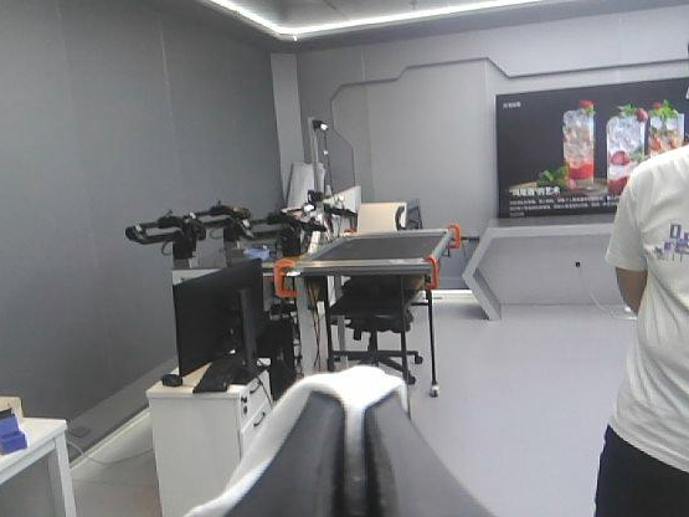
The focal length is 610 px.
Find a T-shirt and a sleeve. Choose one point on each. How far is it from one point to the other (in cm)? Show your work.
T-shirt: pixel (677, 223), depth ≈ 125.4 cm
Sleeve: pixel (623, 254), depth ≈ 143.9 cm
Difference in the image plane ≈ 6.3 cm
Depth difference = 143.9 − 125.4 = 18.5 cm
Straight-line distance = √(difference in the image plane² + depth difference²) = √(6.3² + 18.5²) = 19.5 cm
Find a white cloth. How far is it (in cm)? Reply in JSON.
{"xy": [368, 392], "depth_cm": 11.5}
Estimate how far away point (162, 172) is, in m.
4.042
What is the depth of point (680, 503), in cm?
134.8
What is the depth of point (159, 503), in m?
2.827
